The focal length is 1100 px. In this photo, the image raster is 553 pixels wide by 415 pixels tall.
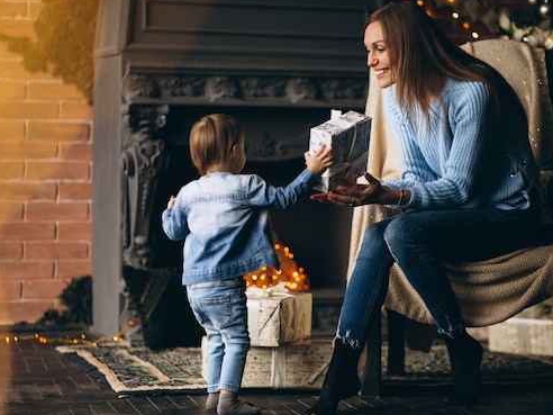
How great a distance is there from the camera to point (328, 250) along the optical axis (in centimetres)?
496

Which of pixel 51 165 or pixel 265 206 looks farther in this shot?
pixel 51 165

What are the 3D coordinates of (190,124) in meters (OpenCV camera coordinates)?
(-0.35, -0.34, 4.50)

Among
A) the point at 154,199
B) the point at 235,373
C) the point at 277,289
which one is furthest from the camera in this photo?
the point at 154,199

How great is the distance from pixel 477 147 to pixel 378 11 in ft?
1.62

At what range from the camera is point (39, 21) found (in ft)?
15.9

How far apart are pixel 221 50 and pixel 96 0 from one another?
2.47 ft

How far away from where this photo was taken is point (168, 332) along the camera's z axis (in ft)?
14.1

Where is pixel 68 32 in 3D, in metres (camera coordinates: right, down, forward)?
(-0.92, -0.78, 4.87)

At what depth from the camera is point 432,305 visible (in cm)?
305

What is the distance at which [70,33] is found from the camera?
4869mm

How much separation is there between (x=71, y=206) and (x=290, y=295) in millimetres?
1745

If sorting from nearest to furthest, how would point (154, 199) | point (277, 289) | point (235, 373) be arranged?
point (235, 373) < point (277, 289) < point (154, 199)

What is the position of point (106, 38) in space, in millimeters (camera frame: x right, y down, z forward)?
(-714, -707, 4609)

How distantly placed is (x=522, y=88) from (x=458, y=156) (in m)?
0.78

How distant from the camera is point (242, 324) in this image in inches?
122

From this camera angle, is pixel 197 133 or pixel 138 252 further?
pixel 138 252

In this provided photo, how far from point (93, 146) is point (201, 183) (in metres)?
1.87

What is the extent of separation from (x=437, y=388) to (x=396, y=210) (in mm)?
570

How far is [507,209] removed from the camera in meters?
3.16

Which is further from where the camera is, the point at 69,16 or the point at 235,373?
the point at 69,16

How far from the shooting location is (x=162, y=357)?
13.4 feet

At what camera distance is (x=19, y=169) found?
4.88 meters
